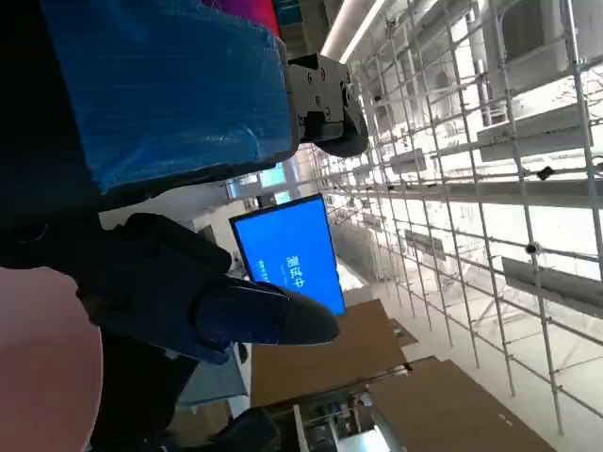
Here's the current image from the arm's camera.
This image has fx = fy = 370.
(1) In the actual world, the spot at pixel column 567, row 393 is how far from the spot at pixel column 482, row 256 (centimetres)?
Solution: 138.0cm.
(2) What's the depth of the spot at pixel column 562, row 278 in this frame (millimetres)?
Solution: 2889mm.
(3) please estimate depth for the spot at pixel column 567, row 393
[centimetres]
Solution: 288.5cm.
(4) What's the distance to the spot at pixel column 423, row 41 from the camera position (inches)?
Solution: 144.6in.
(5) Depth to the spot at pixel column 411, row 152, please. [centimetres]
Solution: 438.9cm.
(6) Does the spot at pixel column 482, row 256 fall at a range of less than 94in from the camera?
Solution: No.
